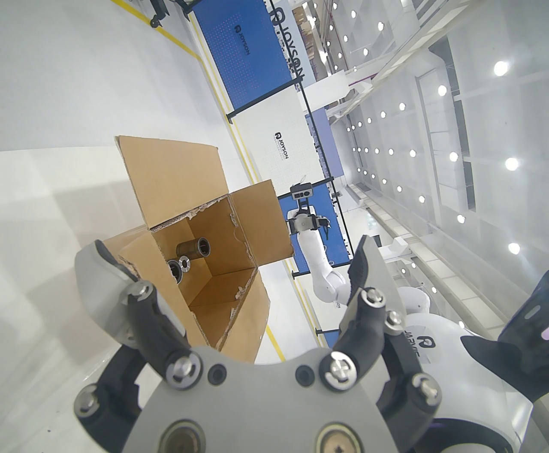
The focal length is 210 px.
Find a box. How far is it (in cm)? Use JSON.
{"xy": [220, 301], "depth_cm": 49.0}
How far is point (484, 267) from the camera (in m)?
4.43
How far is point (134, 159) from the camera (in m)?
0.26
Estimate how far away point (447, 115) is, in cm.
433.0
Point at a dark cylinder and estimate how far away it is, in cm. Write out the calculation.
Location: (193, 249)
Edges: (175, 252), (209, 246)
Size in pixels = sqrt((209 - 175)^2 + (252 - 246)^2) = 35 px
Actual size ≈ 8.5 cm
Distance = focal length * actual size / size in pixels = 210 * 8.5 / 35 = 51.0 cm
